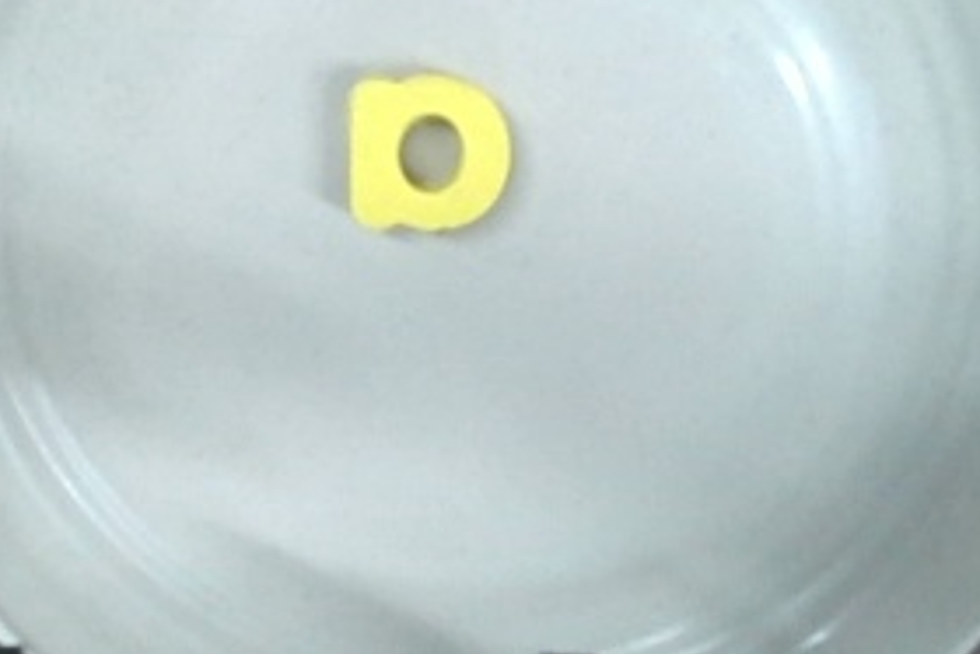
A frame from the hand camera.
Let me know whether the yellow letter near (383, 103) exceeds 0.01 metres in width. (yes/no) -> Yes.
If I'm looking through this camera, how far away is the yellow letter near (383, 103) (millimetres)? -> 214
